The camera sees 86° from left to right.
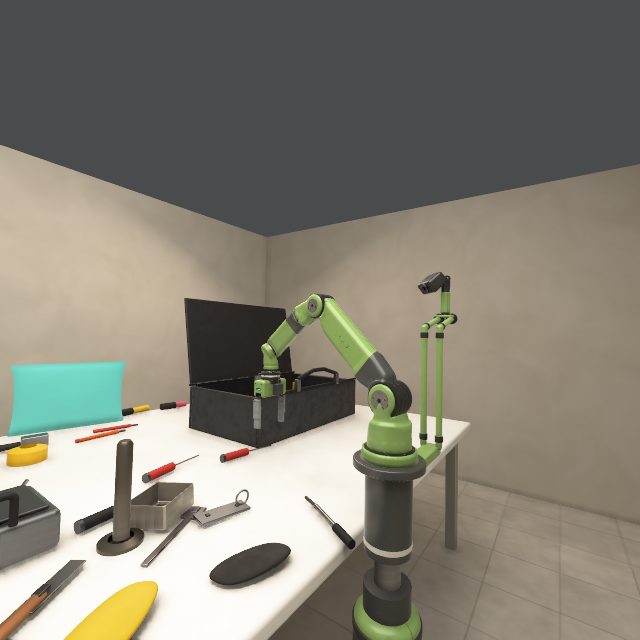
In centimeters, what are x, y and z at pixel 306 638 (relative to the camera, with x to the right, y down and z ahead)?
(-5.4, 128.5, 137.6)

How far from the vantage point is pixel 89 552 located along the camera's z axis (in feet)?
2.553

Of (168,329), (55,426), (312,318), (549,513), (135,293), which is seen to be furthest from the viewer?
(168,329)

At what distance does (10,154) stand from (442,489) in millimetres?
4003

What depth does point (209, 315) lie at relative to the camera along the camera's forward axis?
77.78 inches

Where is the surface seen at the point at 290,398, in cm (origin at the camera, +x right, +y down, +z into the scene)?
(-14.4, 38.2, 165.9)

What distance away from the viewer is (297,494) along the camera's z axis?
42.51 inches

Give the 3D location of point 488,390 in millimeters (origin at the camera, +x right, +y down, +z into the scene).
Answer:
(1401, 586, 2834)

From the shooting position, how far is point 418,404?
124.58 inches

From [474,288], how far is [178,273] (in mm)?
2765

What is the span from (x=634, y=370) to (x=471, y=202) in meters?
1.726

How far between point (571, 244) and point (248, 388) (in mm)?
2570

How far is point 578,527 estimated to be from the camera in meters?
2.231

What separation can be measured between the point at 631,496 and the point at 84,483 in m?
3.185

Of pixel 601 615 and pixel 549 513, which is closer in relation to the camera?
pixel 601 615

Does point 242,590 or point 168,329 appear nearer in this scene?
point 242,590

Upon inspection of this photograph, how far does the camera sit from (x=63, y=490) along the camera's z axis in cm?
107.2

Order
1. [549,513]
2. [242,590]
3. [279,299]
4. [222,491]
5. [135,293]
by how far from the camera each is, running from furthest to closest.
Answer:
[279,299]
[135,293]
[549,513]
[222,491]
[242,590]

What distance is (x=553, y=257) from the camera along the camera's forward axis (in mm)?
2618

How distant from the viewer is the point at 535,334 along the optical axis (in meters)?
2.663

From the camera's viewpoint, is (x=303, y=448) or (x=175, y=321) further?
(x=175, y=321)

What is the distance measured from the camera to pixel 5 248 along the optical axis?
91.00 inches

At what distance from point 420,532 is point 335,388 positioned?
3.556 ft
